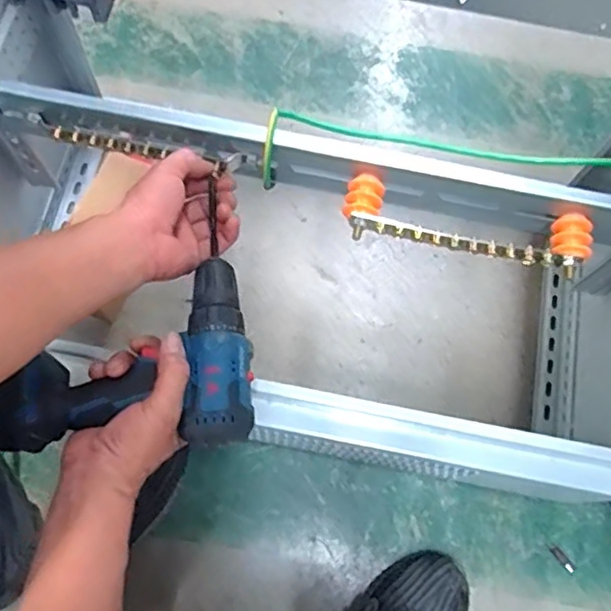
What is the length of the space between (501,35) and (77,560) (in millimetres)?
933

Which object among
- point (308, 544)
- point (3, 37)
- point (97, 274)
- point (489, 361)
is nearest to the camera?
point (97, 274)

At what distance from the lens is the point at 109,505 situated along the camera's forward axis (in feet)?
1.457

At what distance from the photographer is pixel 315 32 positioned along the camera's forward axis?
3.200 feet

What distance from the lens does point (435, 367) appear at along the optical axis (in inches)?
32.44

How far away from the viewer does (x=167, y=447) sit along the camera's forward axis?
1.607ft

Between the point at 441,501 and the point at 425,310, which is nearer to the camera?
the point at 441,501

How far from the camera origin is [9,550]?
0.535 m

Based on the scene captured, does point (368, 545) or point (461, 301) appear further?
point (461, 301)

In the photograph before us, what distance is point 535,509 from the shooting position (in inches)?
30.03

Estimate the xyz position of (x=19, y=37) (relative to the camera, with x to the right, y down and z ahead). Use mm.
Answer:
(-296, -277, 659)

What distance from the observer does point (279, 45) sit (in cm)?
96.1

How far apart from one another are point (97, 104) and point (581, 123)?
0.712 meters

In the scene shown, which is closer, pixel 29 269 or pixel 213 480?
pixel 29 269

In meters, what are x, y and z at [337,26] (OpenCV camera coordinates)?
(0.049, -0.421, 0.968)

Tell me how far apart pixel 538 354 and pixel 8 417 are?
0.629 m

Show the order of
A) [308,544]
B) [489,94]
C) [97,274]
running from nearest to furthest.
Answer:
1. [97,274]
2. [308,544]
3. [489,94]

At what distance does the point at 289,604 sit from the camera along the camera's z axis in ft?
2.355

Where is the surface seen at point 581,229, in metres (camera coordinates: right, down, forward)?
(0.248, -0.068, 0.580)

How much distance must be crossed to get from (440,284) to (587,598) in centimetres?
41.2

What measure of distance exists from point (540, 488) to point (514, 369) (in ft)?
0.495

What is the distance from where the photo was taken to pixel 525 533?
75.8 cm

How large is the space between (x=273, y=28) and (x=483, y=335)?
55.6 cm
